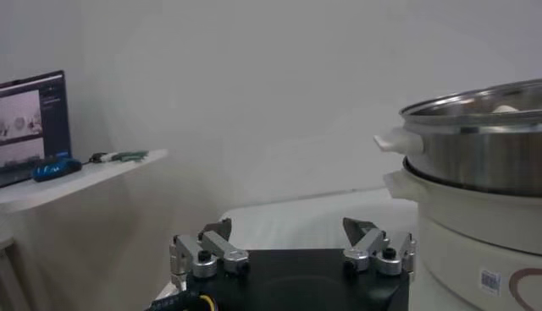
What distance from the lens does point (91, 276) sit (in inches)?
36.63

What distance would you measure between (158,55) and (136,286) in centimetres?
73.4

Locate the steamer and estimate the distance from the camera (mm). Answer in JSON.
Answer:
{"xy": [482, 144], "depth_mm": 242}

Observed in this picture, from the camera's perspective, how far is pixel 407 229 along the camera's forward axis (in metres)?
0.507

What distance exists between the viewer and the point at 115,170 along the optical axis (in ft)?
1.654

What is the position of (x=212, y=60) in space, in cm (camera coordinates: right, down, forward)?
(-15.4, -24.8, 70.4)

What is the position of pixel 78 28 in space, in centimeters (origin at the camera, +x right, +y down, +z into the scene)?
(-52.5, -34.9, 73.9)

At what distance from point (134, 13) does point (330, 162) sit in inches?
25.00

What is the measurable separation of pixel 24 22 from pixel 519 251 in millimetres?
1138

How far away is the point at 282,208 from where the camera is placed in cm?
71.9

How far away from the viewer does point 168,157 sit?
787 millimetres

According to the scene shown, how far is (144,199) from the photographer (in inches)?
32.72

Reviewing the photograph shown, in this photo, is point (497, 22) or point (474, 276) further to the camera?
point (497, 22)

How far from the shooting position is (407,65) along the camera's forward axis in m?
0.638

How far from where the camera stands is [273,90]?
27.52 inches

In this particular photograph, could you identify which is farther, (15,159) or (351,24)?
(15,159)

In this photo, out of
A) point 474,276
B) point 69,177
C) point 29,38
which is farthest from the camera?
point 29,38

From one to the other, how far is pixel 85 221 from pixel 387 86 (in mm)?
977
